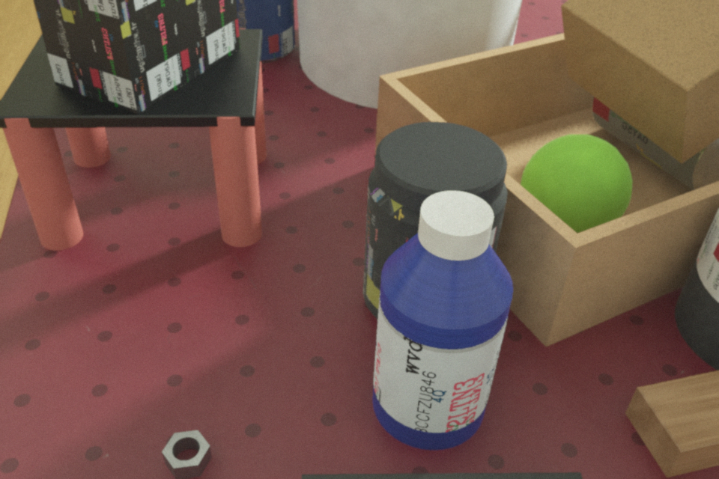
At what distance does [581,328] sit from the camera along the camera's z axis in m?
0.42

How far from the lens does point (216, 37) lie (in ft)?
1.45

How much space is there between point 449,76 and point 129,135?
251 mm

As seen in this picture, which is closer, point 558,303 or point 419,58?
point 558,303

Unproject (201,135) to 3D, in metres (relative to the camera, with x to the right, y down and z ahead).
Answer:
(-0.125, -0.082, 0.567)

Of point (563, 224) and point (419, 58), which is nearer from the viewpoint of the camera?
point (563, 224)

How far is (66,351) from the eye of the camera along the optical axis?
0.40m

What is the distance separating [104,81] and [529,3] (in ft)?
1.77

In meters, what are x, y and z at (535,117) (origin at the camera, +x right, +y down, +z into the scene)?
(0.143, -0.100, 0.586)

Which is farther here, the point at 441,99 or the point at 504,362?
the point at 441,99

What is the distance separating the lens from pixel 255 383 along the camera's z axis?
384 millimetres

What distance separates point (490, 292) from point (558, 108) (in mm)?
336

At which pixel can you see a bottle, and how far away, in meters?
[440,325], 0.299 meters

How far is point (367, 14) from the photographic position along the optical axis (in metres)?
0.56

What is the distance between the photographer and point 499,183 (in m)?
0.36

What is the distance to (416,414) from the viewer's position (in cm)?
34.0

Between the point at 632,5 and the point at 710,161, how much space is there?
11.8cm

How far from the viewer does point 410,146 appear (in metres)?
0.37
